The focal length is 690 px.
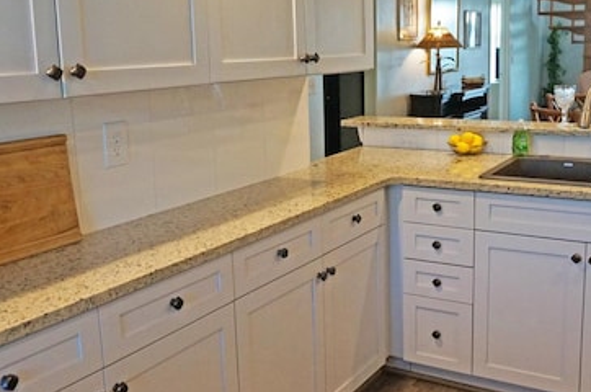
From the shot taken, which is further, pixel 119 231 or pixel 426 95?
pixel 426 95

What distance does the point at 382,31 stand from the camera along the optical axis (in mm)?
5994

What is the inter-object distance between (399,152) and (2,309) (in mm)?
2203

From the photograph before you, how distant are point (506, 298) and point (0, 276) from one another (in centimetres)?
180

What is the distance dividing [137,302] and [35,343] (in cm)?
28

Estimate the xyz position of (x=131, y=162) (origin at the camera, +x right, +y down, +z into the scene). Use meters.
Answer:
(-0.52, -0.11, 2.25)

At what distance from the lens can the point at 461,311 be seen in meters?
2.78

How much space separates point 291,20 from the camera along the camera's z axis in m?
2.49

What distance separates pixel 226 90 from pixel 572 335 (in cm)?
159

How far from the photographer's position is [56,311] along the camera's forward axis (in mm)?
1538

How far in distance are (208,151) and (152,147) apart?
0.27 m

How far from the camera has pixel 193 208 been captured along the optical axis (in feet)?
7.91

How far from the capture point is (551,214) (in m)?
2.49

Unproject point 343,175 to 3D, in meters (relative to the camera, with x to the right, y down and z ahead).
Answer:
(0.20, -0.09, 2.89)

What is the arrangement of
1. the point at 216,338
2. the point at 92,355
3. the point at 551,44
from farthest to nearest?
the point at 551,44
the point at 216,338
the point at 92,355

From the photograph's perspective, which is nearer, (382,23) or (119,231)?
(119,231)

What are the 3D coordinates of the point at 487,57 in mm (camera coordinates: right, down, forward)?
(2419, -1739, 8548)

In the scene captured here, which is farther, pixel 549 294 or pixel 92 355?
pixel 549 294

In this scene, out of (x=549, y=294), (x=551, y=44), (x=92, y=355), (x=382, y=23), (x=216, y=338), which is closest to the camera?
(x=92, y=355)

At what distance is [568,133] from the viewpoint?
294 centimetres

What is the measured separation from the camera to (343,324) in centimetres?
262

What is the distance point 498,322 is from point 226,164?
1230mm

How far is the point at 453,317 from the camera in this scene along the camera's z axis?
281cm
